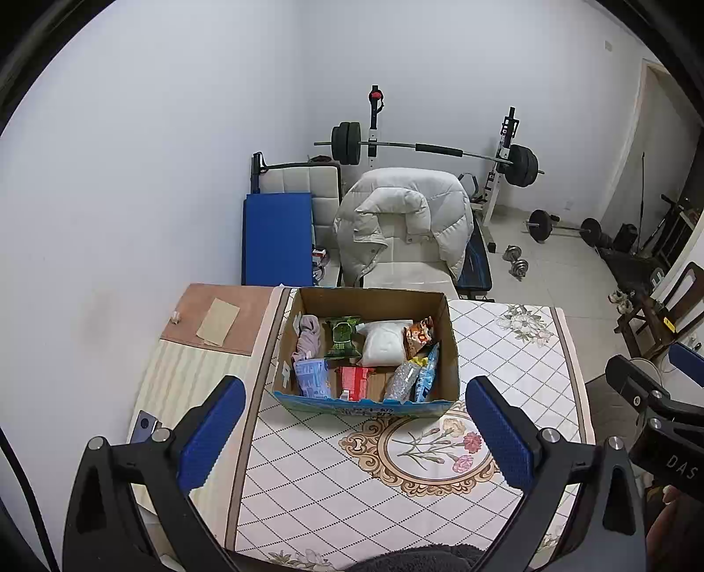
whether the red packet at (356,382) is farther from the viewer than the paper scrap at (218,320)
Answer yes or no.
No.

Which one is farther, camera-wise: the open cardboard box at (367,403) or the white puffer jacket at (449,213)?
white puffer jacket

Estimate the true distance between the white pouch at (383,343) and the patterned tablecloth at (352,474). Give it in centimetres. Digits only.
27.1

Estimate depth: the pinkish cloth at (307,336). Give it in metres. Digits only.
0.568

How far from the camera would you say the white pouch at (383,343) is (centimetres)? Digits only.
54.1

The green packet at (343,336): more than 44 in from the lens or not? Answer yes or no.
No.

